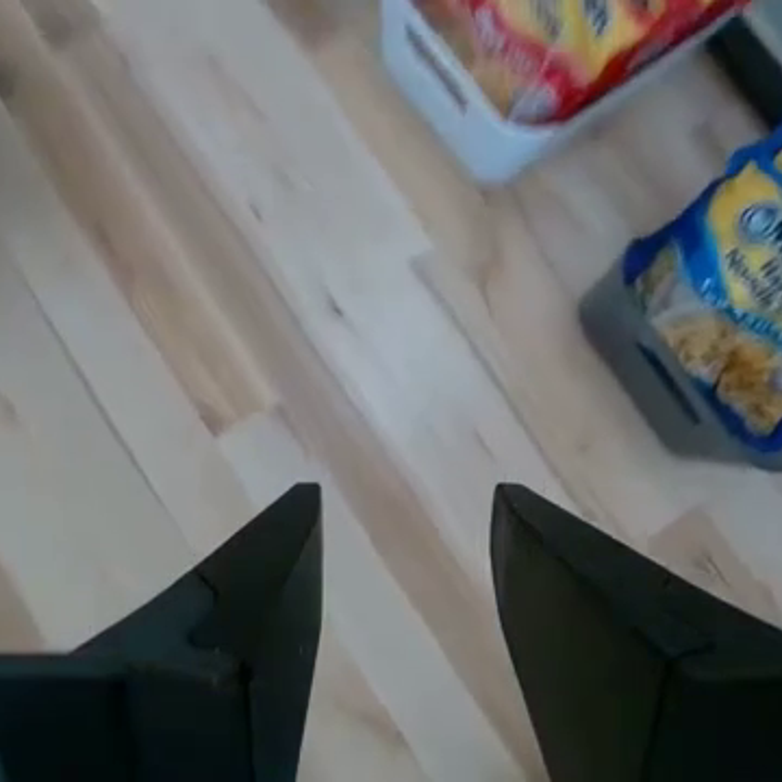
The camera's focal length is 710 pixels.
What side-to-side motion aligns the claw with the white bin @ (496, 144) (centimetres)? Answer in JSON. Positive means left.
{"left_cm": -7.2}

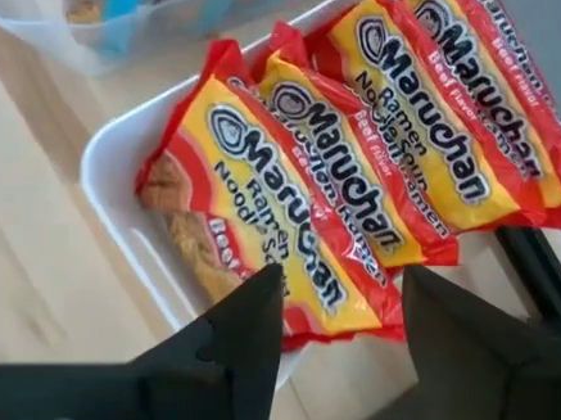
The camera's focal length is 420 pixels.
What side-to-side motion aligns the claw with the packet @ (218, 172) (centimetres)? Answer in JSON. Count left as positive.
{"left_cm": 4.8}

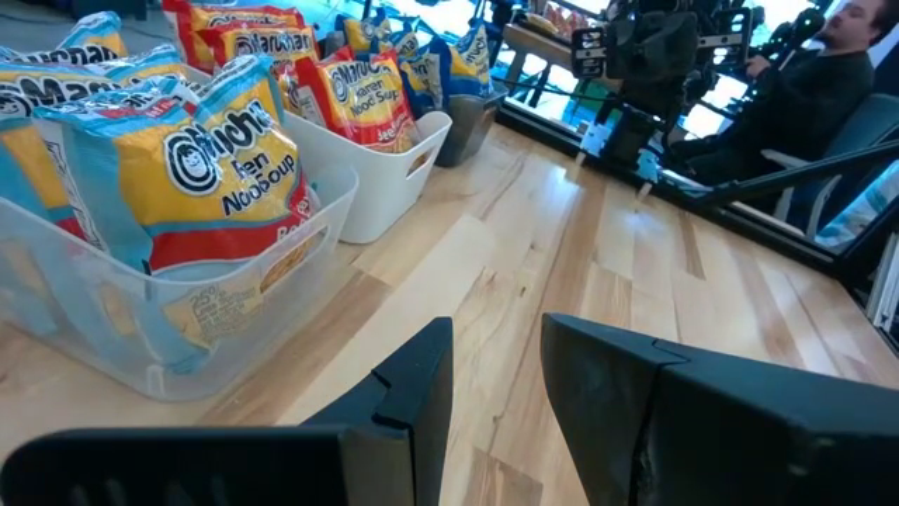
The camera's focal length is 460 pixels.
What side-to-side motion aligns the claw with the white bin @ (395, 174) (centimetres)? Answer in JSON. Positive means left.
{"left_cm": 5.3}

